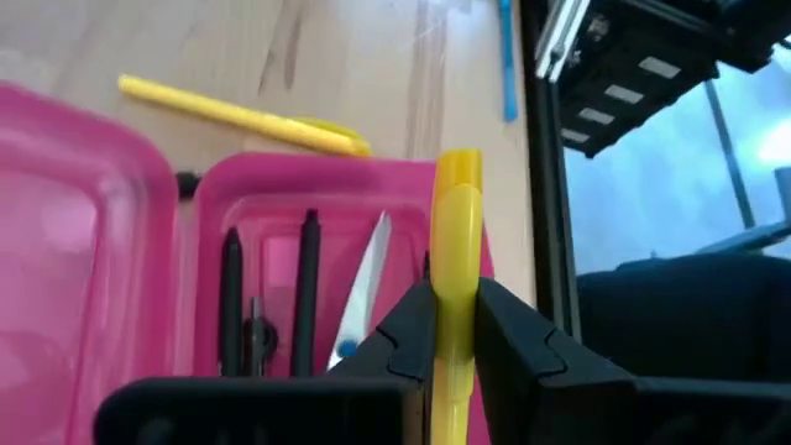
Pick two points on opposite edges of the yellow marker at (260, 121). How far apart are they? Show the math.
Actual size ≈ 13.9 cm
Edge pixels: (119, 88), (369, 147)
Size in pixels = √((369 - 119)² + (147 - 88)²) = 257 px
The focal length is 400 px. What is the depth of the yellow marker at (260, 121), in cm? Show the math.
Distance = focal length · actual size / size in pixels = 400 · 13.9 / 257 = 21.6 cm
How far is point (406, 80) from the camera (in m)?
0.28
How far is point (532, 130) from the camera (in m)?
0.31
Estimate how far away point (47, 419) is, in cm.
16.0
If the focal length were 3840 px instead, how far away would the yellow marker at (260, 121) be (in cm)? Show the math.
Distance = focal length · actual size / size in pixels = 3840 · 13.9 / 257 = 207.7 cm
